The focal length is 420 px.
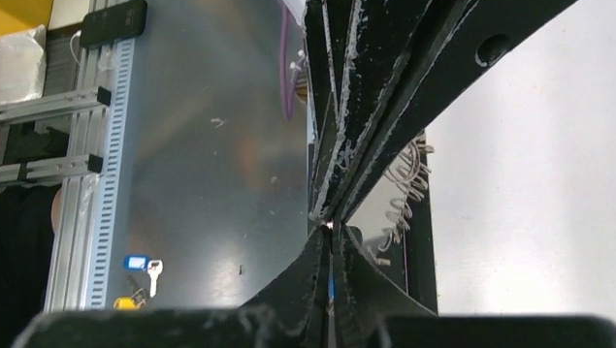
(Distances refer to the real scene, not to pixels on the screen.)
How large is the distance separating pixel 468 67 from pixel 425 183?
0.42 meters

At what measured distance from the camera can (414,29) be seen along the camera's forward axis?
105 mm

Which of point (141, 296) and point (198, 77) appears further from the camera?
point (198, 77)

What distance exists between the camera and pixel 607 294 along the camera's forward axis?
1.393 feet

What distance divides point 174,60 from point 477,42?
70.4 centimetres

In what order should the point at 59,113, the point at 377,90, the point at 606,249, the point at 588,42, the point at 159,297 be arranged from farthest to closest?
the point at 59,113 > the point at 159,297 > the point at 588,42 > the point at 606,249 > the point at 377,90

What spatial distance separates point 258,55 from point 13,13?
75.90 inches

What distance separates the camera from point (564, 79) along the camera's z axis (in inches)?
19.43

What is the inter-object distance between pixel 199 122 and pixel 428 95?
0.60 metres

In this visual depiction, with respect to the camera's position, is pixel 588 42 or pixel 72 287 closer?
pixel 588 42

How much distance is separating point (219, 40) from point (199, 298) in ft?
1.35

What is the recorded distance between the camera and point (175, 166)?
0.68m

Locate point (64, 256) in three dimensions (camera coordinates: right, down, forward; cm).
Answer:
(-40.2, 13.7, 71.3)

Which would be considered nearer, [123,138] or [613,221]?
[613,221]

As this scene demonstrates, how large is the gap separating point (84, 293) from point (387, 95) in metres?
0.71

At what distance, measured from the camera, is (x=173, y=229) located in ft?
2.12

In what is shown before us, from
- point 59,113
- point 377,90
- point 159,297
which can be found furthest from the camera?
point 59,113

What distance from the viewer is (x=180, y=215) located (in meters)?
0.65

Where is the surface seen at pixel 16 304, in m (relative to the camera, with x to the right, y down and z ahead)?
(-0.579, 0.262, 0.861)

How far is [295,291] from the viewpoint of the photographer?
8.7 cm

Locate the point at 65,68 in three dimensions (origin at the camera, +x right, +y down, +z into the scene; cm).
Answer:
(-113.7, -49.6, 204.5)

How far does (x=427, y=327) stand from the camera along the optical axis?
3.2 centimetres

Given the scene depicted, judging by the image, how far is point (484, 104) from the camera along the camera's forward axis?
0.52 meters
